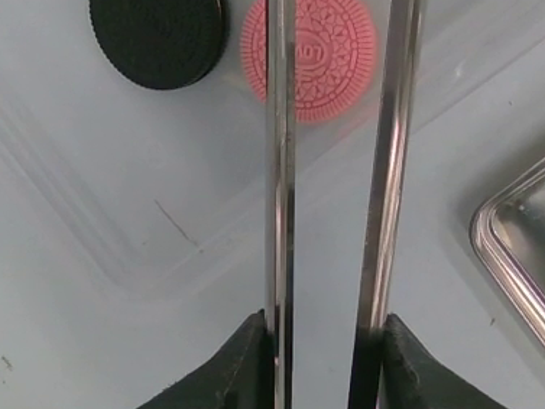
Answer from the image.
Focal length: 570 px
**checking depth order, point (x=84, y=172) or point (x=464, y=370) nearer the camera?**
Point (x=464, y=370).

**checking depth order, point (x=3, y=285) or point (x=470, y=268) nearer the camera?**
Point (x=470, y=268).

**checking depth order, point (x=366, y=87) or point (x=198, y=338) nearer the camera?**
Point (x=366, y=87).

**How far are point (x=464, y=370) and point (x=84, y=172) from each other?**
167 mm.

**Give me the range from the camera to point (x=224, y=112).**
204 mm.

